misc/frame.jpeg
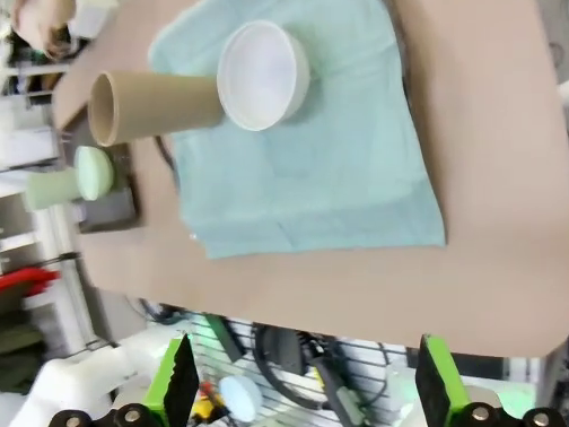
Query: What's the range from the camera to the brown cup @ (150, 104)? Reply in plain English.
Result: From where the picture was taken, the brown cup @ (150, 104) is about 42.9 centimetres away.
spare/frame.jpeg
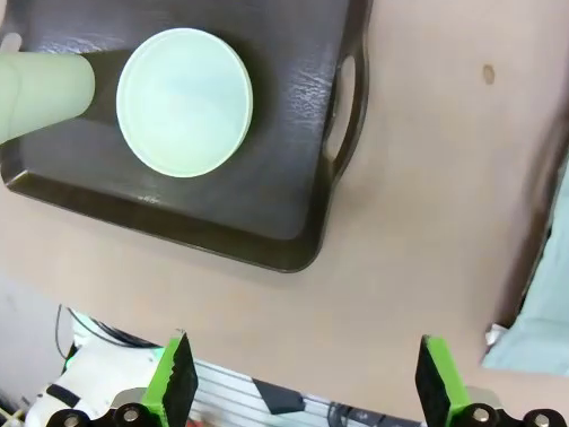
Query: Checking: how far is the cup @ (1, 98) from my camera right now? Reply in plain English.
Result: The distance from the camera to the cup @ (1, 98) comes out to 24.6 centimetres.
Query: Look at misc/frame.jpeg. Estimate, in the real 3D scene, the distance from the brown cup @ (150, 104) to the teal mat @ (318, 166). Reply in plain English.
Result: Between the brown cup @ (150, 104) and the teal mat @ (318, 166), the distance is 19.8 centimetres.
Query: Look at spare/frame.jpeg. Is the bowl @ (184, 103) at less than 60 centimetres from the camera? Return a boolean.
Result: true
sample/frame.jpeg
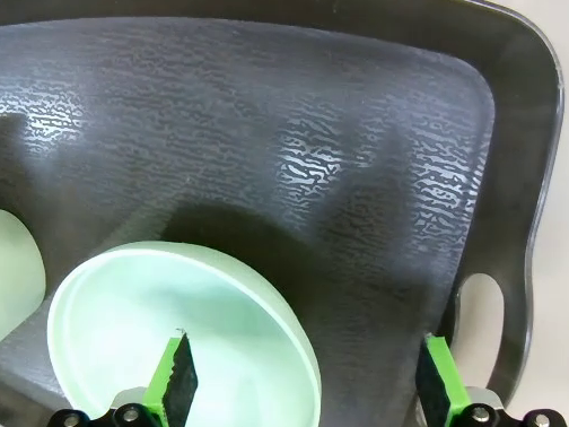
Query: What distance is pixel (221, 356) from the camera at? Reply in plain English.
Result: The z-distance from the camera to pixel (221, 356) is 18.2 centimetres.
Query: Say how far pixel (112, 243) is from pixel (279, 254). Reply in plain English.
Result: The actual distance between pixel (112, 243) and pixel (279, 254) is close to 8.5 centimetres.
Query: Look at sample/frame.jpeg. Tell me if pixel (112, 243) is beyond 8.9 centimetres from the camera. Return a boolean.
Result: true
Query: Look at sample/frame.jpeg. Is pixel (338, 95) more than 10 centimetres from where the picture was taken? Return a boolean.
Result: true
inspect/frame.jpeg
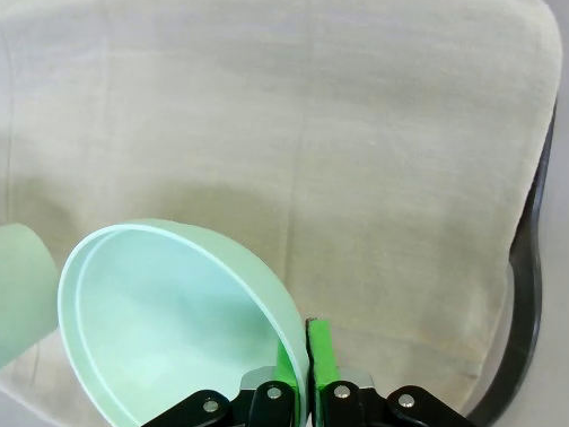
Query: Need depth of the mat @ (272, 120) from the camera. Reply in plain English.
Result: Measured from the camera, the mat @ (272, 120) is 18.8 centimetres away.
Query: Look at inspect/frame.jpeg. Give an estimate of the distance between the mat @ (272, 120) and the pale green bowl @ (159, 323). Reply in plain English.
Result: In the real scene, the mat @ (272, 120) and the pale green bowl @ (159, 323) are separated by 10.5 centimetres, point to point.
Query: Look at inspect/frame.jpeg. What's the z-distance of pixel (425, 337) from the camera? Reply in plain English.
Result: The depth of pixel (425, 337) is 17.8 centimetres.
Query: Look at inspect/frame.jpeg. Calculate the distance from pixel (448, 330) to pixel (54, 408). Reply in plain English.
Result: Pixel (448, 330) and pixel (54, 408) sit about 28.1 centimetres from each other.
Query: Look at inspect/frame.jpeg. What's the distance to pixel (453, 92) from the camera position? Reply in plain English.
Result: From the lens, pixel (453, 92) is about 15.7 centimetres away.
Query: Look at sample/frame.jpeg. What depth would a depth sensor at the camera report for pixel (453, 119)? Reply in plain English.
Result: Pixel (453, 119) has a depth from the camera of 15.2 centimetres.
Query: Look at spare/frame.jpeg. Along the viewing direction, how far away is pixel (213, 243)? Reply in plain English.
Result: Seen from the camera, pixel (213, 243) lies at a depth of 36.7 centimetres.
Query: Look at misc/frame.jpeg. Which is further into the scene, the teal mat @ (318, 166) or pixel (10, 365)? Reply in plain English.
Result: Of the teal mat @ (318, 166) and pixel (10, 365), the more distant from the viewpoint is pixel (10, 365).
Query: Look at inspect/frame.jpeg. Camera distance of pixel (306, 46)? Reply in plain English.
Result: In camera coordinates, pixel (306, 46) has a depth of 17.3 centimetres.
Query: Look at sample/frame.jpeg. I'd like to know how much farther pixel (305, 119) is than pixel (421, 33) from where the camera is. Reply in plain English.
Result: From the camera, pixel (305, 119) is more distant than pixel (421, 33) by 2.4 centimetres.
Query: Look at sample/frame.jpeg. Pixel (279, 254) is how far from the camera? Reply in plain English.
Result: Pixel (279, 254) lies at roughly 17.8 centimetres from the camera.
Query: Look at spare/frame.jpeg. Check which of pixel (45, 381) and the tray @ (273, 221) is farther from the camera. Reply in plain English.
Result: Comparing pixel (45, 381) with the tray @ (273, 221), the object at greater depth is pixel (45, 381).
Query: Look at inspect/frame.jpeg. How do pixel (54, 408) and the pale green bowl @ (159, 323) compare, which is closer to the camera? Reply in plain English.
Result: Comparing pixel (54, 408) and the pale green bowl @ (159, 323), the smaller distance from the camera belongs to the pale green bowl @ (159, 323).
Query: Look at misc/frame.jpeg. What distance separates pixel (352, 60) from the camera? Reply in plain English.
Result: Pixel (352, 60) is at a depth of 38.1 centimetres.
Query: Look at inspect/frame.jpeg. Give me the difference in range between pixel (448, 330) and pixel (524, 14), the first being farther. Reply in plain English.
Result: The extra depth of pixel (448, 330) over pixel (524, 14) is 4.1 centimetres.
